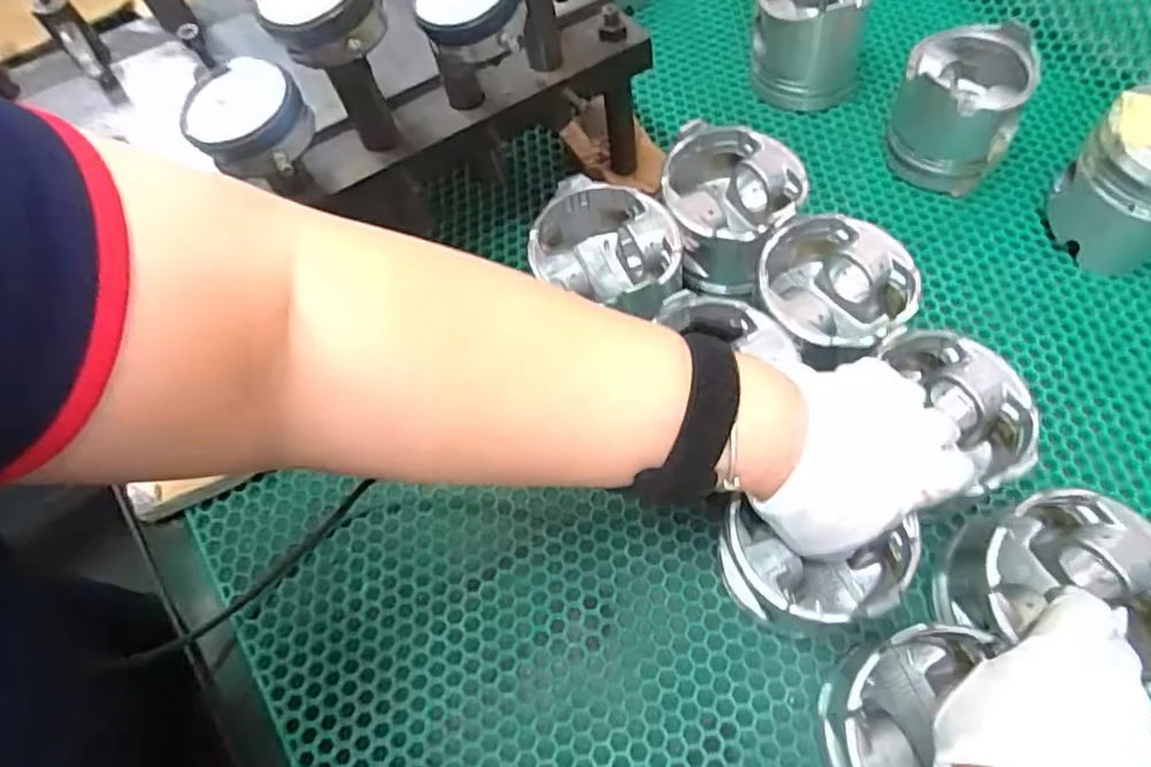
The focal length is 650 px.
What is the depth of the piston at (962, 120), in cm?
51.1
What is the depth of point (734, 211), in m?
0.425
